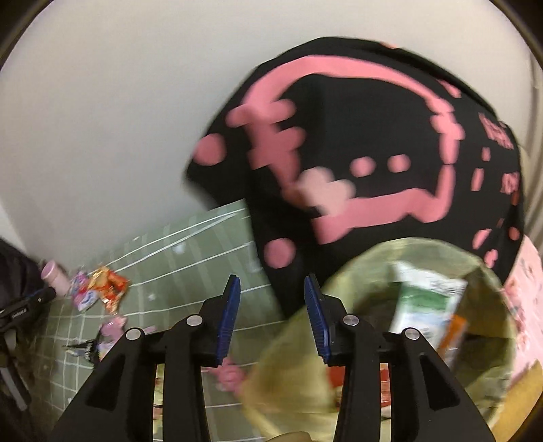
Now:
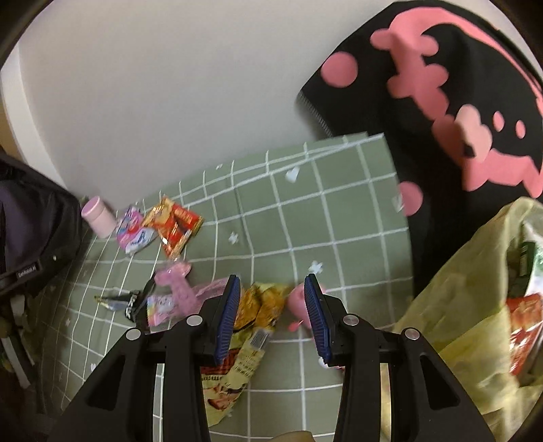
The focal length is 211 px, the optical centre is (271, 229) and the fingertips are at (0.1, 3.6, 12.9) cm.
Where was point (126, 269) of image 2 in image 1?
[81, 323]
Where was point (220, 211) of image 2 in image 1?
[140, 275]
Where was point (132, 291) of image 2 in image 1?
[88, 340]
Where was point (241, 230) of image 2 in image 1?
[156, 289]
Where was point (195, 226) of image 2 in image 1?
[125, 287]
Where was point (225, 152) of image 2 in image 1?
[140, 226]
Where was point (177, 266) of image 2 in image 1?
[116, 319]
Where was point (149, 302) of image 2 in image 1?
[100, 348]
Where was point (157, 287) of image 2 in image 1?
[104, 336]
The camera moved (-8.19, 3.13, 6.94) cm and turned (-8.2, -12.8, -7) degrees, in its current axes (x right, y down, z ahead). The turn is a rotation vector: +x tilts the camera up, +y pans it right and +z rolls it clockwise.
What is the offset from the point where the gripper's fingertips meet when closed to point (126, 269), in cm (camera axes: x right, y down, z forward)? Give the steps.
Match in image 1: (81, 323)
Lens distortion: too large to triangulate
Depth ≈ 25.4 cm
Right of the camera ≈ -21.6 cm
Down from the camera ≈ 6.0 cm
From the fingertips = (right, down, depth) − fingertips = (-21.6, 6.0, 25.4) − (0.1, 3.6, 12.9) = (-21.7, 2.4, 12.5) cm
Would closing now pinch that exact spot? no
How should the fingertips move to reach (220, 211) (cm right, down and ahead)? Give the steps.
Match in image 1: (140, 275)
Lens distortion: too large to triangulate
Depth ≈ 26.8 cm
Right of the camera ≈ -6.7 cm
Down from the camera ≈ -2.3 cm
From the fingertips = (right, down, depth) − fingertips = (-6.7, -2.3, 26.8) − (0.1, 3.6, 12.9) = (-6.8, -5.9, 13.9) cm
Would closing now pinch that exact spot? no
